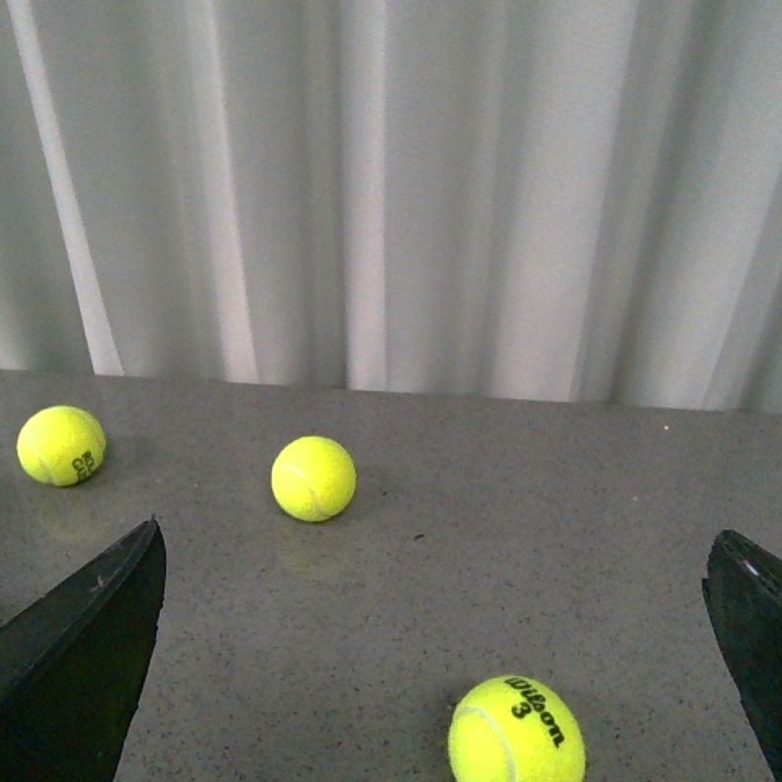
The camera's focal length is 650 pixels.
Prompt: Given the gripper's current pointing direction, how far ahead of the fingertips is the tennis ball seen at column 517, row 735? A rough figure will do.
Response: 0.11 m.

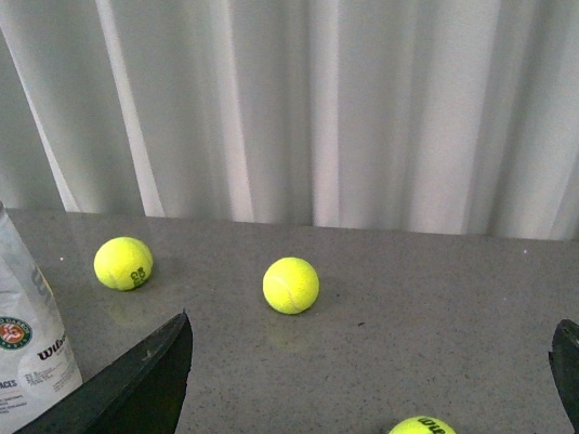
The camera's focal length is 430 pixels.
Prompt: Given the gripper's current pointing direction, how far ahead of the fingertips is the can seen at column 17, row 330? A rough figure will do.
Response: 0.15 m.

